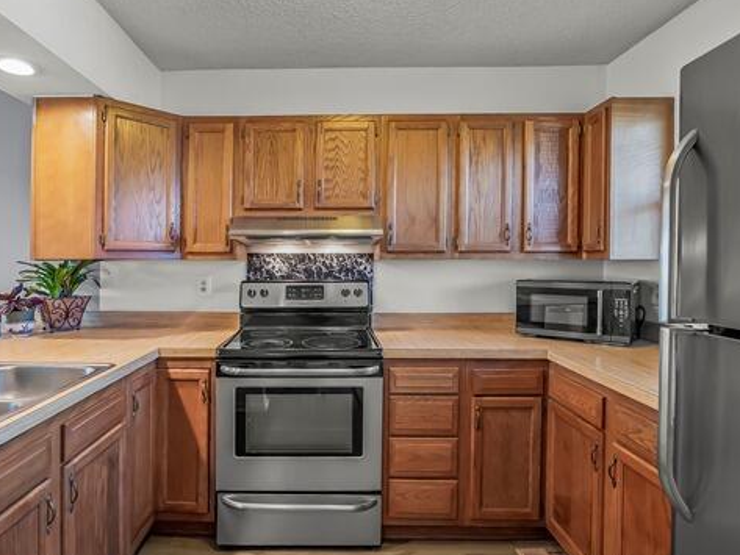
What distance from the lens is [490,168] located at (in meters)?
2.69

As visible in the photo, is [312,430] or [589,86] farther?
[589,86]

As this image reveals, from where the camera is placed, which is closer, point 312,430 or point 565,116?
point 312,430

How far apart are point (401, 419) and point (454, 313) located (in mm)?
892

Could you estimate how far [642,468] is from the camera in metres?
1.57

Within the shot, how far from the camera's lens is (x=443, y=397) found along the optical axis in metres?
2.30

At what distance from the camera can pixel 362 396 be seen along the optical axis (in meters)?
2.24

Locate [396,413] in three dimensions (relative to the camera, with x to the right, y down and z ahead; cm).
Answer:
(12, 64, 229)

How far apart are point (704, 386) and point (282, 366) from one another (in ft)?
5.44

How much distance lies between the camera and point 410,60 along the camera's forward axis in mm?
2830

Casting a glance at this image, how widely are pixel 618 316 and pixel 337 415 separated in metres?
1.42

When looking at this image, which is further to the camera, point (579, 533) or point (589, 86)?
point (589, 86)

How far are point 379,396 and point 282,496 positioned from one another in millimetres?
629

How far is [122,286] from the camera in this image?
2938mm

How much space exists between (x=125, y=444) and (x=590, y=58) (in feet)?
10.1

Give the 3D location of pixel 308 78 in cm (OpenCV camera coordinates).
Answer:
(-37, -119, 296)

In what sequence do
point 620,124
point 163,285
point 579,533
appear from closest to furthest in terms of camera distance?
point 579,533 → point 620,124 → point 163,285

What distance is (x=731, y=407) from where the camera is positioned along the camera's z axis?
89 cm

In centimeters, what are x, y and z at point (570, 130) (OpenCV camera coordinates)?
(107, -79, 268)

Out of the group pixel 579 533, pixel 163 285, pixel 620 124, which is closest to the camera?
pixel 579 533

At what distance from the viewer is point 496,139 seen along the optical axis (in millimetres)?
2696

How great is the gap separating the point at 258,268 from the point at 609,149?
197cm

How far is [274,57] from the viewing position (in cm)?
278
